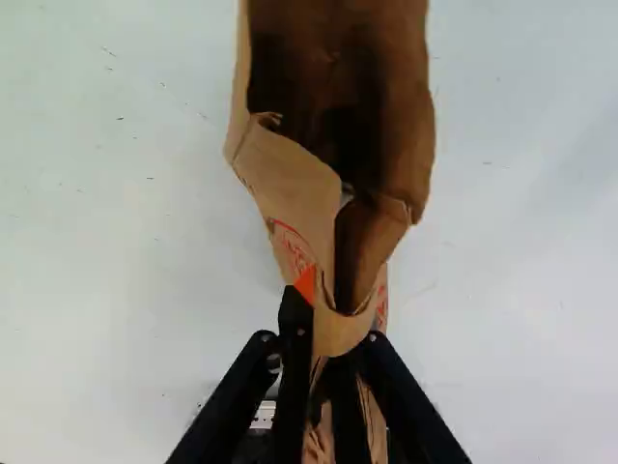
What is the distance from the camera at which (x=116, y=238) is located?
17.06 inches

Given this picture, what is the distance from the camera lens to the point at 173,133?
361 millimetres

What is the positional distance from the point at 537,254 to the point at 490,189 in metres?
0.176

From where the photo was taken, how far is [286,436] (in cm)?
8.2

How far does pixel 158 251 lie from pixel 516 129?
0.652 meters

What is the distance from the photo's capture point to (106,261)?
453 mm

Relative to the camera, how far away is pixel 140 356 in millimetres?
550

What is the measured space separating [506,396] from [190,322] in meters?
0.811

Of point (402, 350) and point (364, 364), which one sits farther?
point (402, 350)

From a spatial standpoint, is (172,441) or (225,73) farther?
(172,441)

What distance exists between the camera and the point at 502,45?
309 millimetres

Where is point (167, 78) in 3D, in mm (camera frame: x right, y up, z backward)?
(-221, 240, -332)

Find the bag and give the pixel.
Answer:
(286, 179)

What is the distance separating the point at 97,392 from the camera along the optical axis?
1.987 feet

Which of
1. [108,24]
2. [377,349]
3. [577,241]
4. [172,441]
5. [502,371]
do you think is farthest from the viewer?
[172,441]

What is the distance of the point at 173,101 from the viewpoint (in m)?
0.343

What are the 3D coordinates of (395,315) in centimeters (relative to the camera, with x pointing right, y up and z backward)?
(16.6, -15.8, -49.3)

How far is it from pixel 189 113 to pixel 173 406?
72.7 cm
